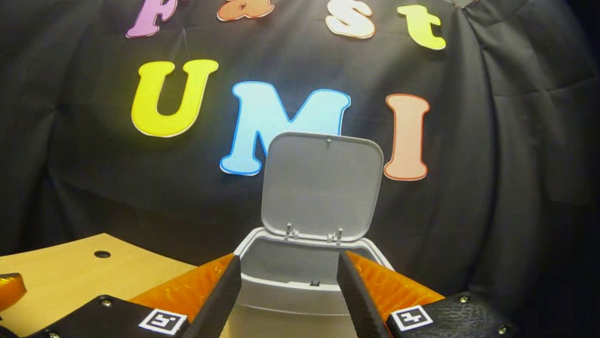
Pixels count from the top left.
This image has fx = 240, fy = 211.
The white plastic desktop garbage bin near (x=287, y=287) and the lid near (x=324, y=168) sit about 21.9 centimeters from each other.
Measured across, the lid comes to 19.1 centimeters.
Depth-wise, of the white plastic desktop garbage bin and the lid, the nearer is the white plastic desktop garbage bin.
